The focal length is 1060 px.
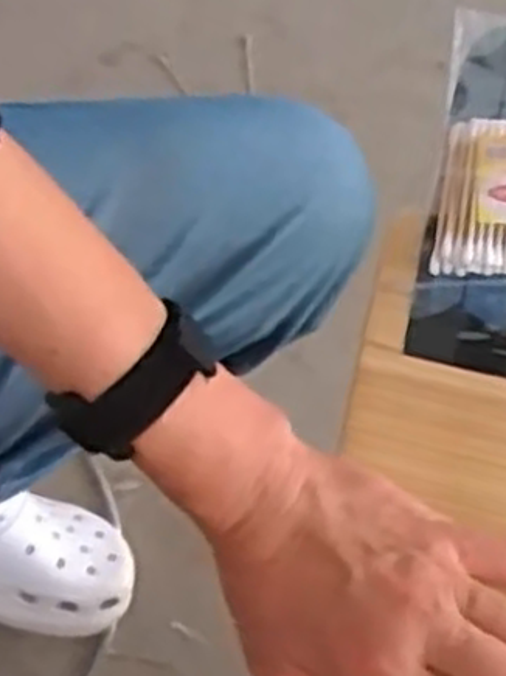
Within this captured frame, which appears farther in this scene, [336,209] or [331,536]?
[336,209]

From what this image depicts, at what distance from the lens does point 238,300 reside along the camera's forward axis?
0.573 m

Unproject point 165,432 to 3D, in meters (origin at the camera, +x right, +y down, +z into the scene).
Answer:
(-0.032, 0.035, 0.397)

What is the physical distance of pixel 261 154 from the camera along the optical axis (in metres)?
0.559

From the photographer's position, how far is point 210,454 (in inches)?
15.92

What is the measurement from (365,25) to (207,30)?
161mm

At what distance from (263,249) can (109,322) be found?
0.631ft

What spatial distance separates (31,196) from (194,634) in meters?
0.639

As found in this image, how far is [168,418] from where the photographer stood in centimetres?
39.6

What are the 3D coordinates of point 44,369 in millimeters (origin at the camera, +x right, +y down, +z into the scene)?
(-75, 11, 389)

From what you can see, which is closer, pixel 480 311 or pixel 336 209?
pixel 480 311

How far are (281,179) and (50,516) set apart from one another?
430 millimetres

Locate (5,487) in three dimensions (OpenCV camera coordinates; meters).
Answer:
(-0.178, 0.107, 0.785)

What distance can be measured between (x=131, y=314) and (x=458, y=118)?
196mm

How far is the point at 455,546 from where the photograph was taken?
425 millimetres

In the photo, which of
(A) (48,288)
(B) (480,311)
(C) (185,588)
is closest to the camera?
(A) (48,288)

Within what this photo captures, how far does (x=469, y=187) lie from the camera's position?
0.475 metres

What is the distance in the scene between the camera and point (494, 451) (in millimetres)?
455

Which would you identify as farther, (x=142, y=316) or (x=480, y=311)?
(x=480, y=311)

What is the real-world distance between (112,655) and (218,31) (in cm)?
59.8

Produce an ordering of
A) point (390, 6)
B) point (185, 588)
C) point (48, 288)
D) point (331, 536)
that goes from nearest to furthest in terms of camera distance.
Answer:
point (48, 288), point (331, 536), point (185, 588), point (390, 6)

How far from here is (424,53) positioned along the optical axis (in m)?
1.058

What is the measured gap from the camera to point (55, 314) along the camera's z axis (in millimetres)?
372
